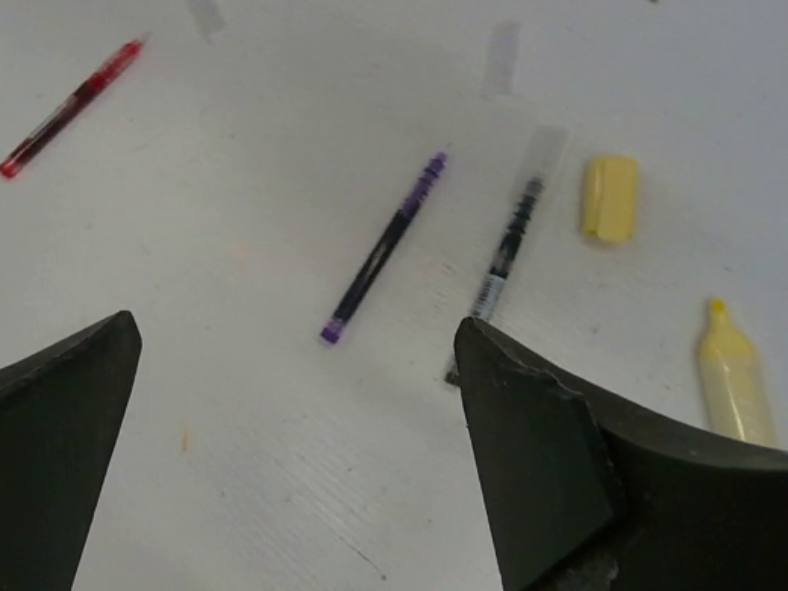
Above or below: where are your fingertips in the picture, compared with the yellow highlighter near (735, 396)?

above

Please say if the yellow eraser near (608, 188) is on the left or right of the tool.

right

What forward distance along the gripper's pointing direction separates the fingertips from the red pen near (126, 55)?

about 24.3 cm

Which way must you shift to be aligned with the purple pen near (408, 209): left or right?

right

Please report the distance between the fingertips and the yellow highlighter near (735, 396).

about 22.9 cm

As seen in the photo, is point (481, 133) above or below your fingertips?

above

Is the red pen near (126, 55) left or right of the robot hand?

left

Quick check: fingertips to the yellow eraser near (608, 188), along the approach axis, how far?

about 12.8 cm

